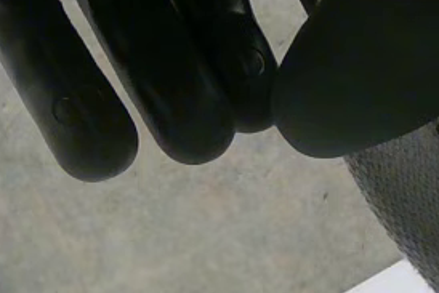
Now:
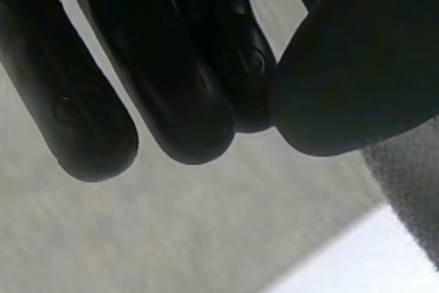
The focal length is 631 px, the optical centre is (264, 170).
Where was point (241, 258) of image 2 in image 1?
[370, 225]
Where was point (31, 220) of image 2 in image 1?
[158, 162]
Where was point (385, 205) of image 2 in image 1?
out of view
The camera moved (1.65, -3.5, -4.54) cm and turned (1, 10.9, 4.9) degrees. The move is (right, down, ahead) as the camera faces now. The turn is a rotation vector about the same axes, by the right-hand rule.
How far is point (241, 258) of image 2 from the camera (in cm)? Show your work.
Match in image 1: (370, 225)
Lens distortion: small
Corrected for the turn = (370, 225) rotated by (-1, -10.9, -4.9) degrees = (254, 231)
Parallax in y = 231 - 258 = -27 px
Pixels from centre = 231 - 170 = 61 px
Depth = (focal length · move down - pixels from centre · move ahead) / parallax = (631 · (-3.5) - 61 · (-4.54)) / (-27) = (-2208.5 - (-276.94)) / (-27) = -1931.56 / (-27) = 71.5 cm
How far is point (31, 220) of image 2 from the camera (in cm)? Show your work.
Match in image 1: (158, 162)
Lens distortion: small
Corrected for the turn = (158, 162) rotated by (-1, -10.9, -4.9) degrees = (29, 188)
Parallax in y = 188 - 220 = -32 px
Pixels from centre = 188 - 170 = 18 px
Depth = (focal length · move down - pixels from centre · move ahead) / parallax = (631 · (-3.5) - 18 · (-4.54)) / (-32) = (-2208.5 - (-81.72)) / (-32) = -2126.78 / (-32) = 66.5 cm
